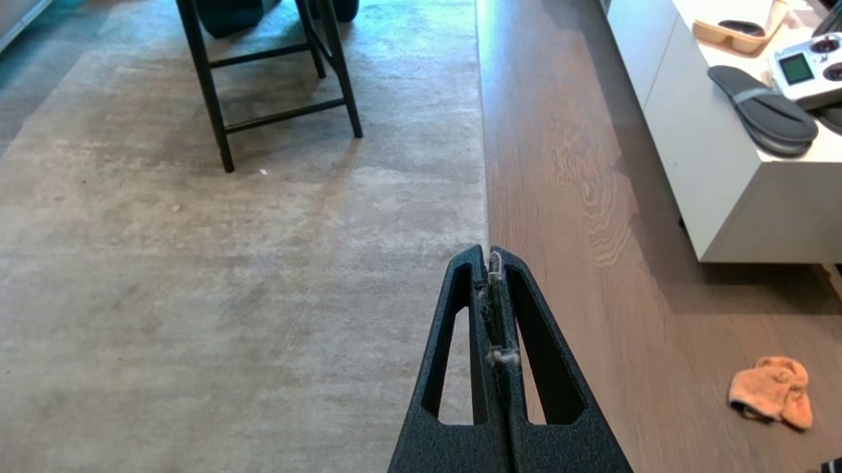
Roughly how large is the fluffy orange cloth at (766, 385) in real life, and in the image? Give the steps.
True span ≈ 15.1 cm
Opposite edges: (734, 378), (808, 396)
Span in pixels = √((808 - 734)² + (396 - 378)²) = 76 px
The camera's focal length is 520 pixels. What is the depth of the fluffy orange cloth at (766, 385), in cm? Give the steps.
Distance = focal length · true span / span in pixels = 520 · 15.1 / 76 = 103.3 cm
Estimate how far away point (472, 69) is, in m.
1.870
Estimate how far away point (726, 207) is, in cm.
108.5
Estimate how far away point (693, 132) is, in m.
1.229
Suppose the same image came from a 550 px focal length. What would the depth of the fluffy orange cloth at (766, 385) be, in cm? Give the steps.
Distance = focal length · true span / span in pixels = 550 · 15.1 / 76 = 109.3 cm
